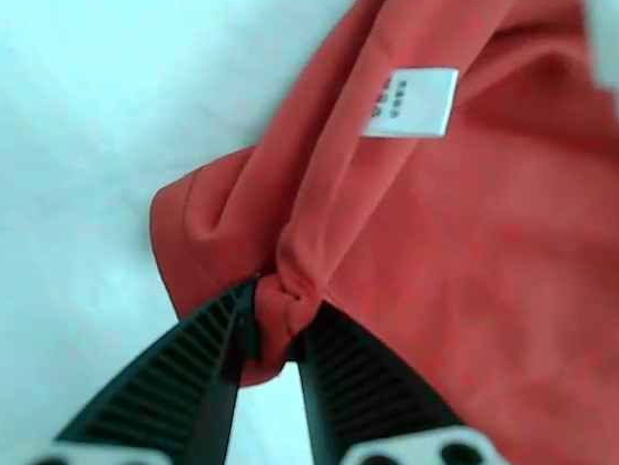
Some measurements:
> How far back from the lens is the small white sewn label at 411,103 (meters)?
about 0.126 m
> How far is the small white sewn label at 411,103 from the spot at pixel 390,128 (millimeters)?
about 8 mm
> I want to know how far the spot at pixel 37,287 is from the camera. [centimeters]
about 16.5 cm
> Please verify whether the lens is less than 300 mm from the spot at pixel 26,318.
yes
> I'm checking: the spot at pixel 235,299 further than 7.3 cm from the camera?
yes
